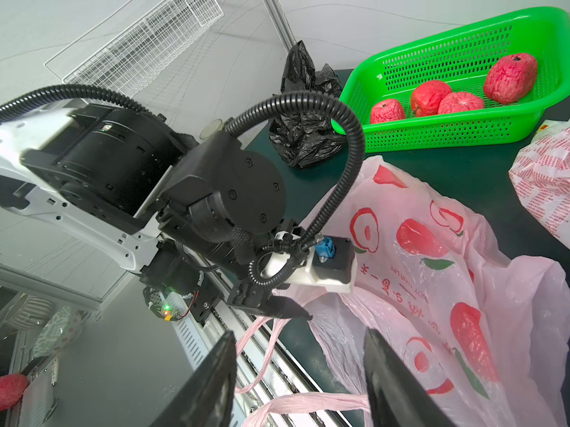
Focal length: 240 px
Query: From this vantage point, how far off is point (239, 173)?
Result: 0.159 meters
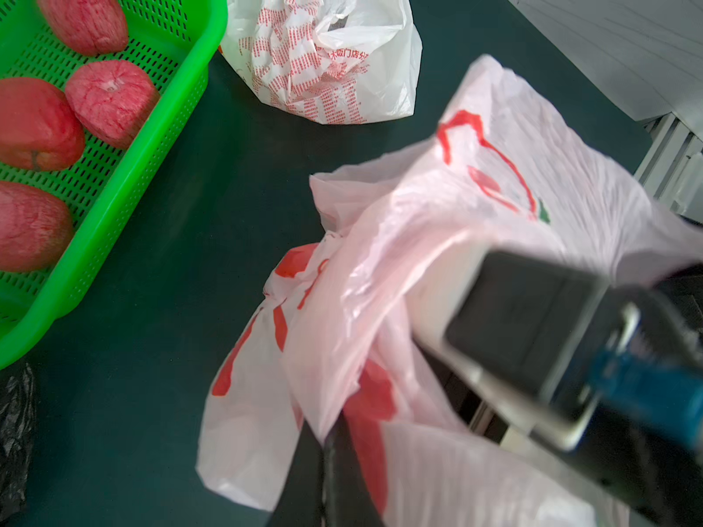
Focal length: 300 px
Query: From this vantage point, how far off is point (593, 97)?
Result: 0.464 meters
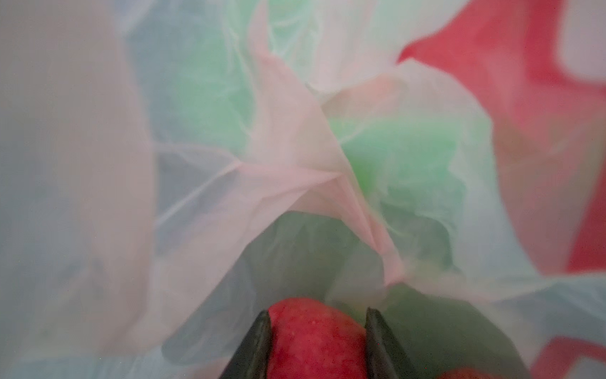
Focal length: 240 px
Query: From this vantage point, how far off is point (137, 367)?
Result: 0.147 meters
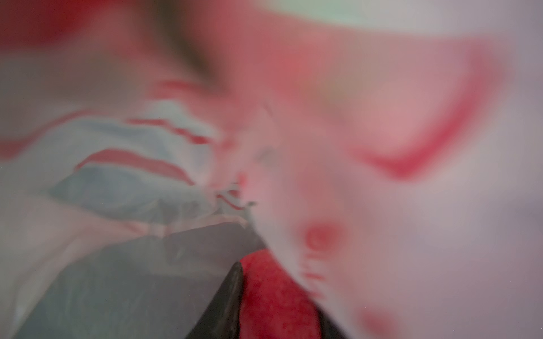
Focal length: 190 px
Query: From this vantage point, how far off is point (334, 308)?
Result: 0.162 meters
